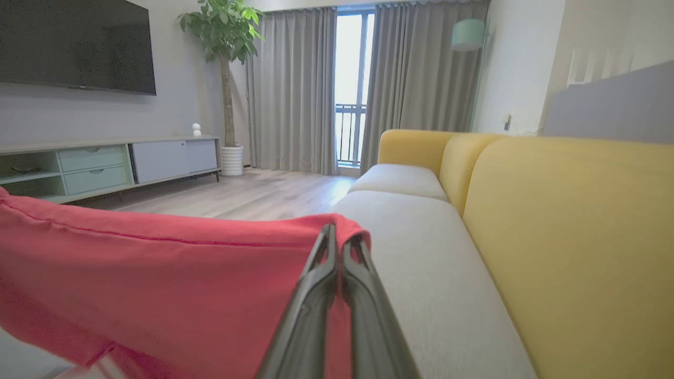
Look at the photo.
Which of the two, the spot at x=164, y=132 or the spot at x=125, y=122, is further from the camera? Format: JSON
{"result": "spot at x=164, y=132"}
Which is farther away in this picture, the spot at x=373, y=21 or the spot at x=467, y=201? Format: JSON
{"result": "spot at x=373, y=21"}
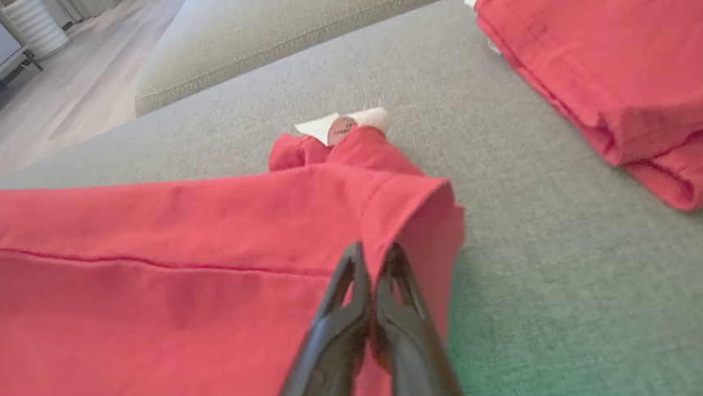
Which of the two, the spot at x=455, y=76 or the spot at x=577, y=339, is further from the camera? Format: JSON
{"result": "spot at x=455, y=76"}
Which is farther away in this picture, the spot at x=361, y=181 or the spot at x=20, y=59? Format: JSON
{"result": "spot at x=20, y=59"}
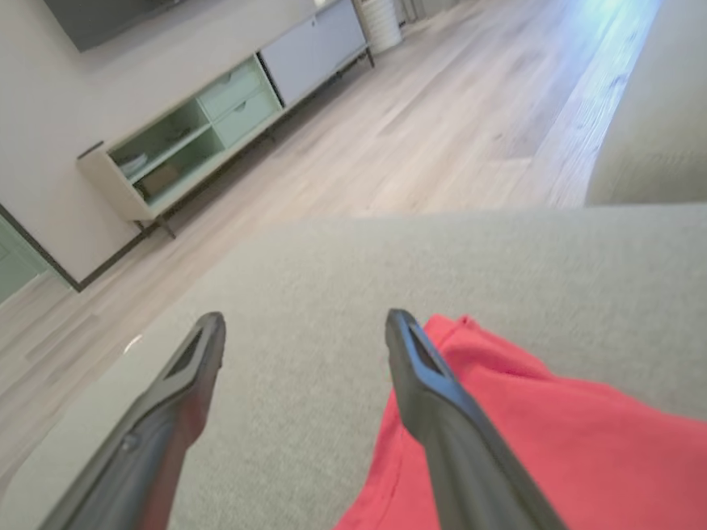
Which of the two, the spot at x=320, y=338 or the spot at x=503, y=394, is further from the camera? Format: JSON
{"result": "spot at x=320, y=338"}
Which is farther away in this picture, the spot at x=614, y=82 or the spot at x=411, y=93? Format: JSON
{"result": "spot at x=411, y=93"}
